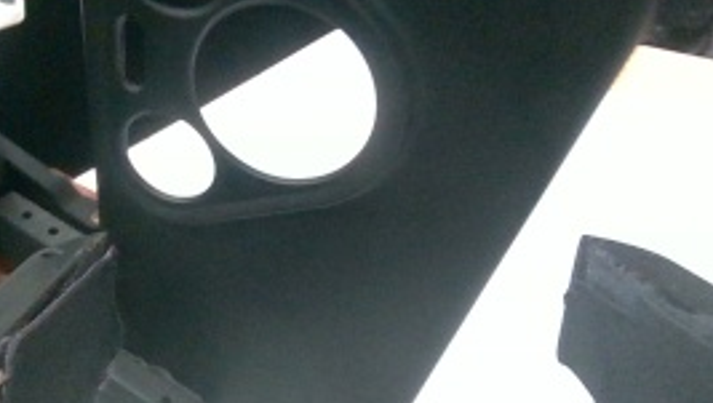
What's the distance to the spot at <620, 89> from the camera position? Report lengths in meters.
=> It's about 0.428 m away.
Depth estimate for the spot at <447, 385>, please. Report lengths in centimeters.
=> 27.3 cm.
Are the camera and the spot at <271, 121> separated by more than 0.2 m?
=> Yep
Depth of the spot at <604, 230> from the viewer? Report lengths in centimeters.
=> It's about 33.1 cm away.
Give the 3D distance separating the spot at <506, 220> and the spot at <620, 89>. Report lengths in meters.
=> Somewhere around 0.355 m.
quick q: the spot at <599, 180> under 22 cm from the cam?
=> Nope
